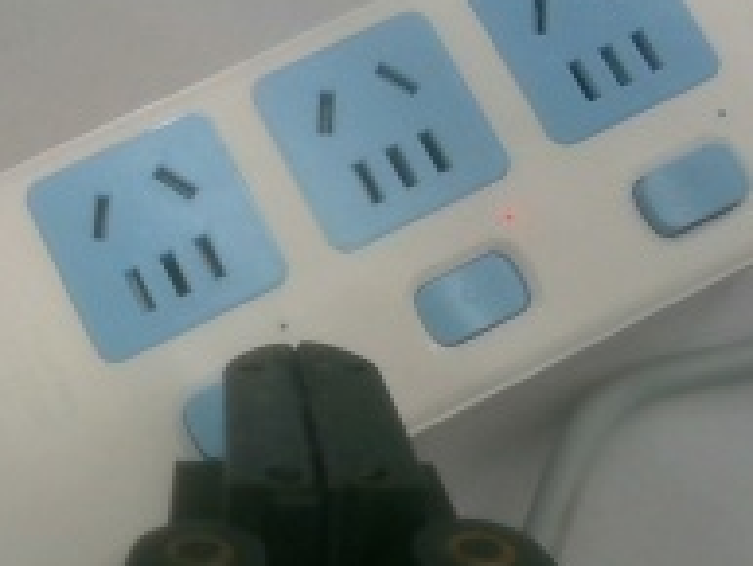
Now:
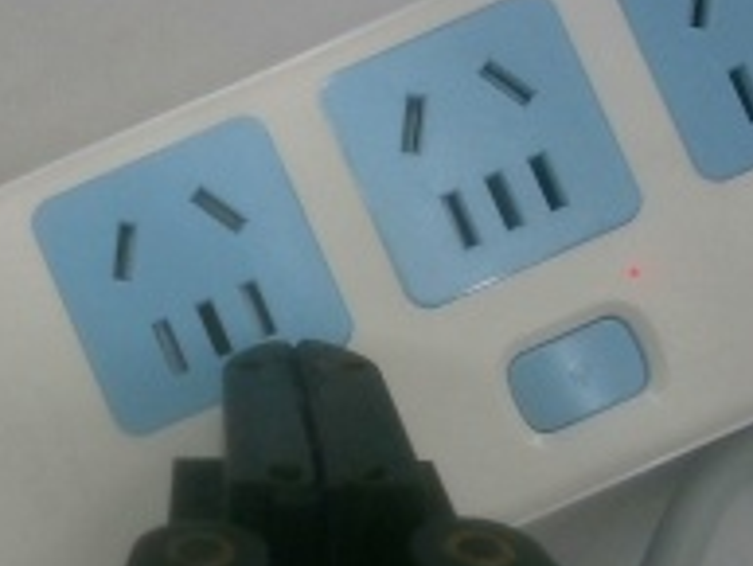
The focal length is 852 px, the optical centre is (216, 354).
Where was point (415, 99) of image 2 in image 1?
[326, 94]
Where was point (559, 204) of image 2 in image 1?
[445, 167]
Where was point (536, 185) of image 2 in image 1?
[426, 154]
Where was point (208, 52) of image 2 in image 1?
[167, 87]
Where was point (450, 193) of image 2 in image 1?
[358, 163]
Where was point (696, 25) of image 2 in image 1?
[539, 32]
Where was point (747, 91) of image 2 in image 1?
[583, 79]
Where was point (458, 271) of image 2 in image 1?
[368, 222]
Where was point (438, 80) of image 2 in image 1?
[344, 79]
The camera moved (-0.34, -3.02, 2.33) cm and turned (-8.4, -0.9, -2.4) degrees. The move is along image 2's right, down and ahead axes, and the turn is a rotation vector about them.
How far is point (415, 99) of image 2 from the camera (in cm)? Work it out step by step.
In image 1: (326, 94)
Lens distortion: small
With the camera's turn undone = (326, 94) rotated by (8.4, 0.9, 2.4) degrees = (361, -45)
Parallax in y = -45 - 99 = -144 px
Pixels from centre = -45 - 354 = -399 px
Depth = (focal length * move down - pixels from centre * move ahead) / parallax = (852 * (-3.02) - (-399) * 2.33) / (-144) = (-2573.04 - (-929.67)) / (-144) = -1643.37 / (-144) = 11.4 cm
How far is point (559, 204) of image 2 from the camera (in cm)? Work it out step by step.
In image 1: (445, 167)
Lens distortion: small
With the camera's turn undone = (445, 167) rotated by (8.4, 0.9, 2.4) degrees = (481, 40)
Parallax in y = 40 - 204 = -164 px
Pixels from centre = 40 - 354 = -314 px
Depth = (focal length * move down - pixels from centre * move ahead) / parallax = (852 * (-3.02) - (-314) * 2.33) / (-164) = (-2573.04 - (-731.62)) / (-164) = -1841.42 / (-164) = 11.2 cm
